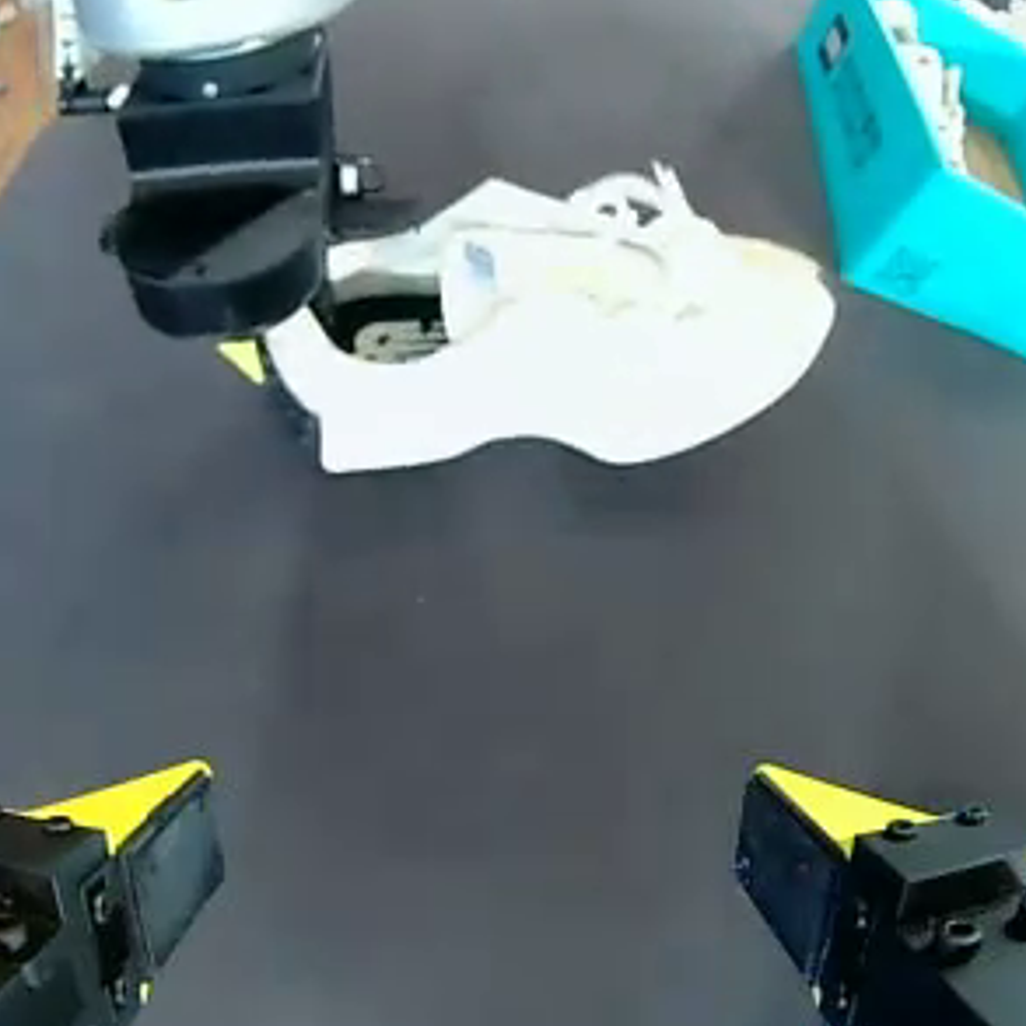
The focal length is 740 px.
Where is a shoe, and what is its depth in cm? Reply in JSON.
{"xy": [611, 334], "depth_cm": 31.5}
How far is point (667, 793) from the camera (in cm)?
35.8
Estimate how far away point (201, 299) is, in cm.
20.7
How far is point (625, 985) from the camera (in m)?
0.32
